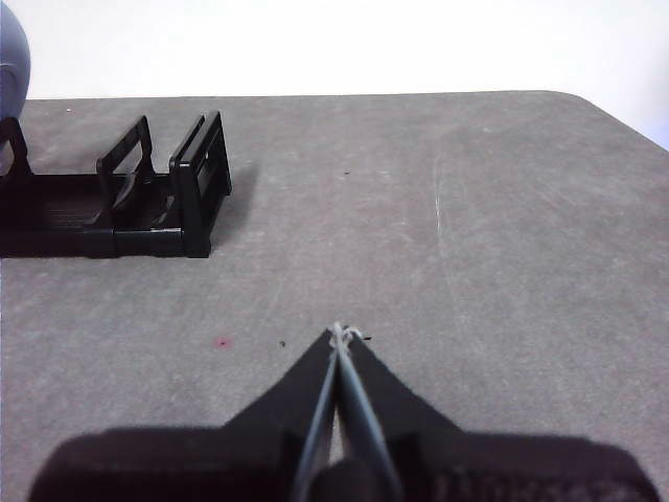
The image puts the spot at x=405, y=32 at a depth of 691 millimetres.
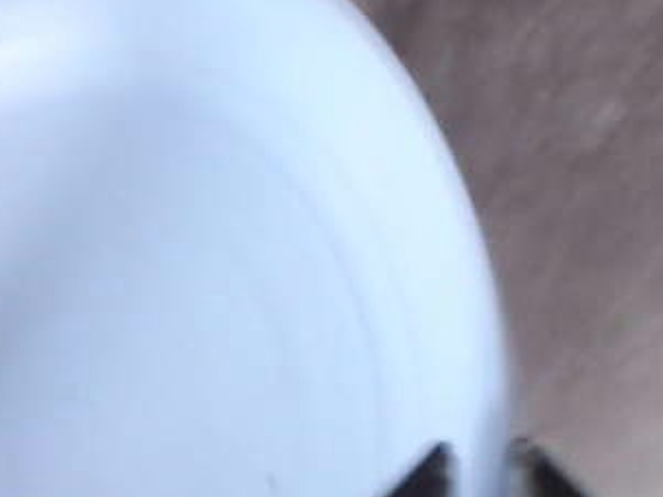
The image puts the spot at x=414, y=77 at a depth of 332 millimetres.
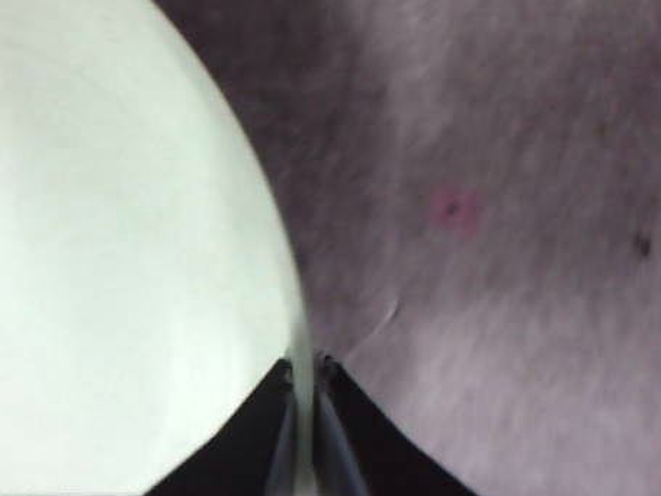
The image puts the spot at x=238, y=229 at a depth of 150 millimetres.
